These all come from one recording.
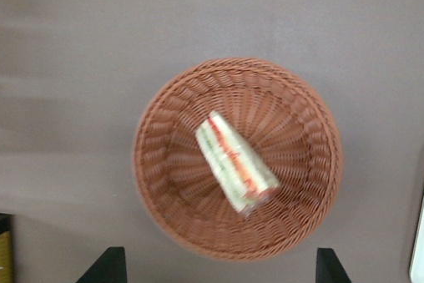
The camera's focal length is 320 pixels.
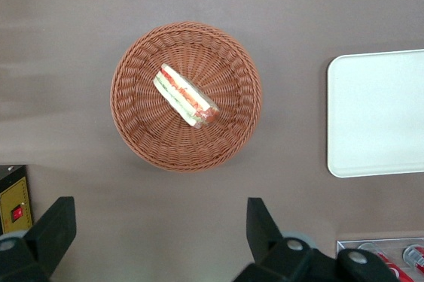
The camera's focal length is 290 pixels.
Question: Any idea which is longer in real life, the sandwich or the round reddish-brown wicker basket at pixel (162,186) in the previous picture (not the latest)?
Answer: round reddish-brown wicker basket

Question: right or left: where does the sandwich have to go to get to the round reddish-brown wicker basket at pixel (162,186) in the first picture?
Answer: left

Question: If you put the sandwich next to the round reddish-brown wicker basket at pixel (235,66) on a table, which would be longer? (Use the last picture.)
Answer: round reddish-brown wicker basket

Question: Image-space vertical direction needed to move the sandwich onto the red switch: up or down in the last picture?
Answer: down

